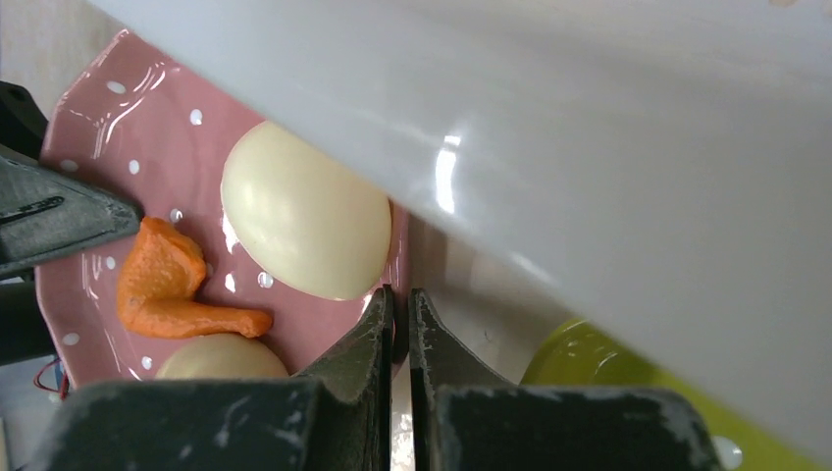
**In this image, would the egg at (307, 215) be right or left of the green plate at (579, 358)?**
left

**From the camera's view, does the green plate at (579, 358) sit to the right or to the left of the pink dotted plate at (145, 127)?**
right

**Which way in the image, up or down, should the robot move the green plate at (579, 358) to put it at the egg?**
up

